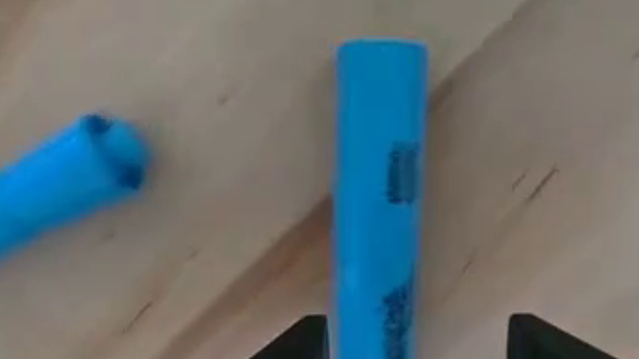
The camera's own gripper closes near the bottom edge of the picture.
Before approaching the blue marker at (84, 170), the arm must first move 6.6 centimeters to the left and 2.8 centimeters up.
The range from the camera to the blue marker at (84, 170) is 11.8 centimeters.
